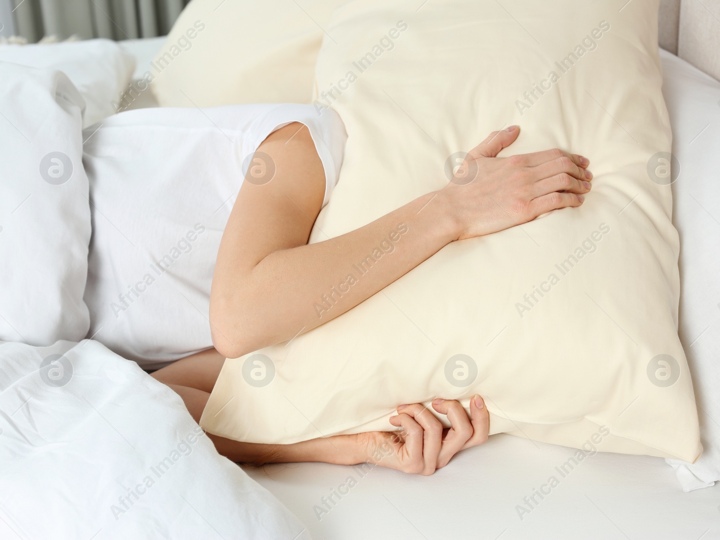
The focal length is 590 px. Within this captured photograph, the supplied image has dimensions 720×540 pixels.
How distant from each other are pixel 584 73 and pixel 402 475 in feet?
1.89

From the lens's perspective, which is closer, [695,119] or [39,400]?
[39,400]

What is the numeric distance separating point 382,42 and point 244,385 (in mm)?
524

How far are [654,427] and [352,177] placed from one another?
1.50ft

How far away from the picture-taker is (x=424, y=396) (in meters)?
0.70

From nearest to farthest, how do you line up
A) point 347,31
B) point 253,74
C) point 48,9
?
point 347,31, point 253,74, point 48,9

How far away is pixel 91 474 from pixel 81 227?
1.30 feet

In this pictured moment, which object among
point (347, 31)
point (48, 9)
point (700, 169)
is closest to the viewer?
point (700, 169)

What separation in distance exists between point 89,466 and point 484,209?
1.69ft

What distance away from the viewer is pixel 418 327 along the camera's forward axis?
2.21ft

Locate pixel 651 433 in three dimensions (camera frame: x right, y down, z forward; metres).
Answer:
(0.32, 0.18, 0.65)

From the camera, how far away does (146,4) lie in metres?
2.40

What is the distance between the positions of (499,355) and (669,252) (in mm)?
255

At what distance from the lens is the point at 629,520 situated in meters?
0.64

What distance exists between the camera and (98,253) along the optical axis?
880mm

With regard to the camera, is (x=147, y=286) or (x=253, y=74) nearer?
(x=147, y=286)

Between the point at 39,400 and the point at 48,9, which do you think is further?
the point at 48,9

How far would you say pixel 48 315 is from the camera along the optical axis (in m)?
0.80

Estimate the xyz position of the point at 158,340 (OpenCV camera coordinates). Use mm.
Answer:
(-306, 107, 902)

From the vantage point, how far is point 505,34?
81cm

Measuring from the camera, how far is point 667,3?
1.15 metres

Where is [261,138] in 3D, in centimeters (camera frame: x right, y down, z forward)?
(-14, -19, 84)

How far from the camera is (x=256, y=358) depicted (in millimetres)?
774
